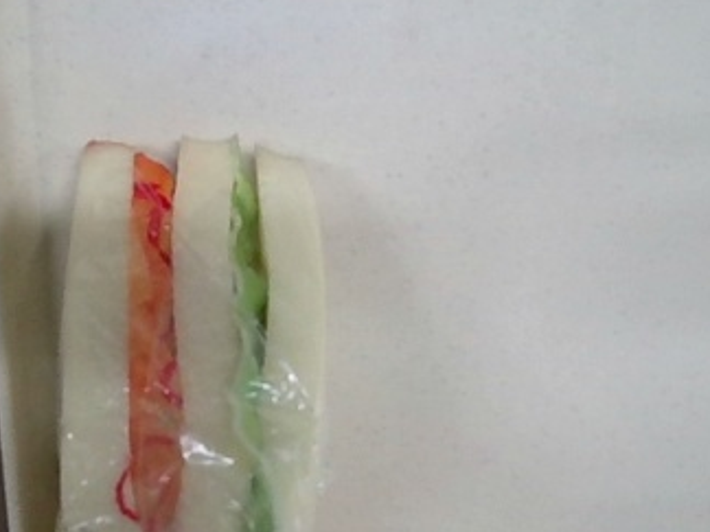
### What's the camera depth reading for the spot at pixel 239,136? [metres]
0.201 m

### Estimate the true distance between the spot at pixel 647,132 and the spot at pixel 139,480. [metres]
0.148 m

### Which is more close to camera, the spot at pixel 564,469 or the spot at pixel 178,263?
the spot at pixel 178,263

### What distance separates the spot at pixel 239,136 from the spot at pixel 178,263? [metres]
0.054 m

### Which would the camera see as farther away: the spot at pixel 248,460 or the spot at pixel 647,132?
the spot at pixel 647,132

